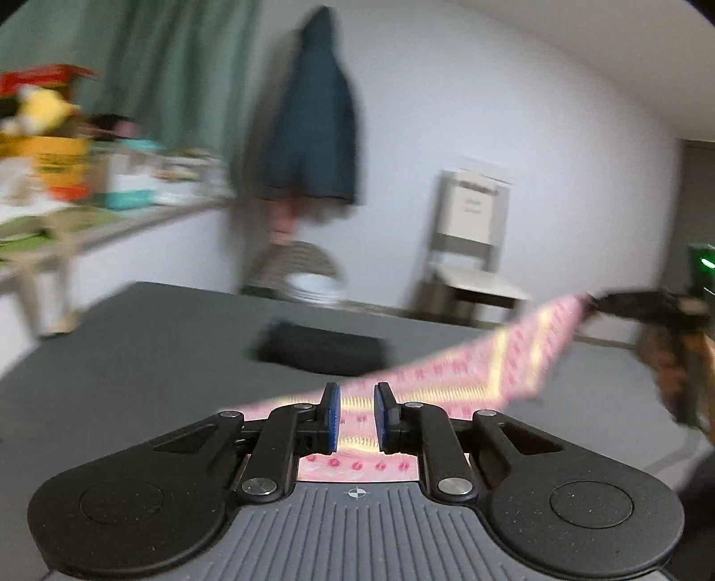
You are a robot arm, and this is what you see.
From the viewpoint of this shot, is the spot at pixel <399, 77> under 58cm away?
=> nope
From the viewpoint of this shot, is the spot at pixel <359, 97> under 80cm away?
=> nope
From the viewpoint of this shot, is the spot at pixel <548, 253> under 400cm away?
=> yep
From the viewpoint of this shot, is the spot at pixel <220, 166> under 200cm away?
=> yep
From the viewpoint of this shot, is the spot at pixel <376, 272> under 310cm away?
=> yep
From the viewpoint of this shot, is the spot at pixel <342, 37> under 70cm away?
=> nope
